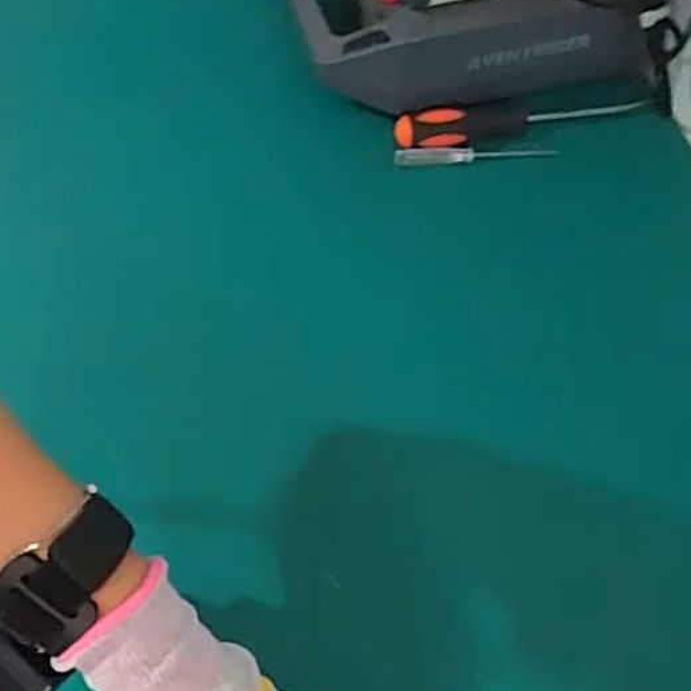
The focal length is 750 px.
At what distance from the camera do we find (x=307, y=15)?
598mm

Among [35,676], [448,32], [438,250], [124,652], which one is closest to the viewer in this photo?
[124,652]

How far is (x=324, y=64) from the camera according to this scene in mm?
521

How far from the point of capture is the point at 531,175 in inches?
21.88

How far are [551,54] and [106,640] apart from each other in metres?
0.453

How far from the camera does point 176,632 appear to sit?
27.6 centimetres

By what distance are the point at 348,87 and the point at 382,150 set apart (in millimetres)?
65

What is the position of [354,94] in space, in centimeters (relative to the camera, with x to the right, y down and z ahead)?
(0.6, -18.2, 54.2)

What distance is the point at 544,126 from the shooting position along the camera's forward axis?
0.541 meters

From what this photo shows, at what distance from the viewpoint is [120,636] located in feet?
0.864

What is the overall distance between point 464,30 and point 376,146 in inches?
4.89

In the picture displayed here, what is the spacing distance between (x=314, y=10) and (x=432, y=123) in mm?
164

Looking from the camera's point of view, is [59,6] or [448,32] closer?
[448,32]

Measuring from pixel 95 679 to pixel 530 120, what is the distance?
444 millimetres

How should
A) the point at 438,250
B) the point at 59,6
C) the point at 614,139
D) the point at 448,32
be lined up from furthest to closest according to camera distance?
the point at 59,6
the point at 438,250
the point at 614,139
the point at 448,32

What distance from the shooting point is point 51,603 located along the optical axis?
0.263 meters

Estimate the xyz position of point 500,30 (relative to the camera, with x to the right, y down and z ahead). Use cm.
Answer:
(10.2, -20.7, 49.2)

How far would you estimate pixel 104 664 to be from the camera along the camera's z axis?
0.267m

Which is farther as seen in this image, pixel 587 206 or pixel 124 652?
pixel 587 206

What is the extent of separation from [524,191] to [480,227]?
1.89 inches

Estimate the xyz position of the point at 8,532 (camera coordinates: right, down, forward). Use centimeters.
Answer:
(-11.8, 6.6, 26.4)

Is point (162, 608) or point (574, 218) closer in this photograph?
point (162, 608)

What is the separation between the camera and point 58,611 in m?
0.264
